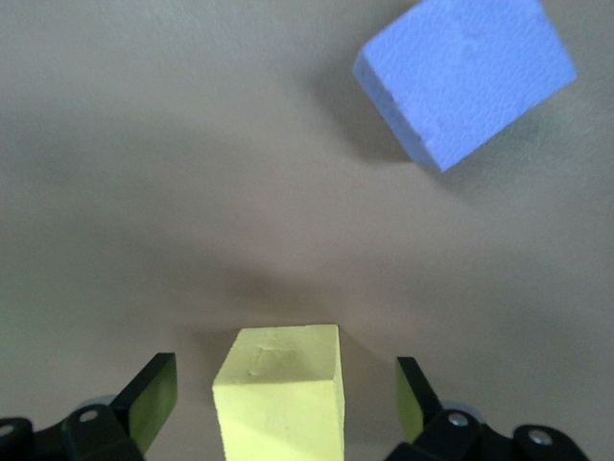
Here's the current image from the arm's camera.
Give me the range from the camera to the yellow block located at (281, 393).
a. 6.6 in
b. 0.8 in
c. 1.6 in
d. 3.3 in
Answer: a. 6.6 in
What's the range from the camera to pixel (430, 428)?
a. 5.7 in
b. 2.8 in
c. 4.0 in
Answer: c. 4.0 in
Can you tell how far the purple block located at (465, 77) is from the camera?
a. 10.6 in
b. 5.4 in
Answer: b. 5.4 in
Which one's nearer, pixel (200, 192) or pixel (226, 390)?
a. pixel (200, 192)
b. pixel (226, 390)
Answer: b. pixel (226, 390)
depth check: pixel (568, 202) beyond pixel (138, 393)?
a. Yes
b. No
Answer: a. Yes
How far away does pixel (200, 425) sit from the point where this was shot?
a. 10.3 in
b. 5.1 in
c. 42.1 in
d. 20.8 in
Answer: a. 10.3 in
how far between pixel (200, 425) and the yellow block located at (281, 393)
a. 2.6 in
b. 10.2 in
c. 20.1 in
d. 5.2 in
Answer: d. 5.2 in
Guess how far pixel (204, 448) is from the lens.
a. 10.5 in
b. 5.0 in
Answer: a. 10.5 in
